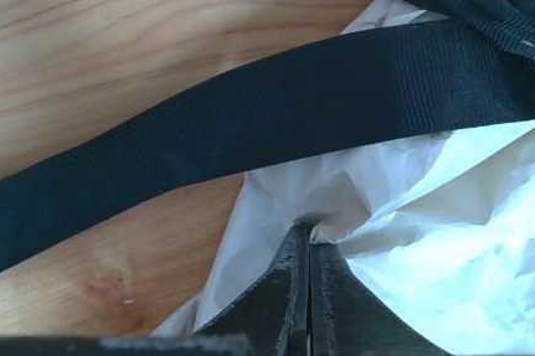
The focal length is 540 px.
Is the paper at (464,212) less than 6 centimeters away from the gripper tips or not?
yes

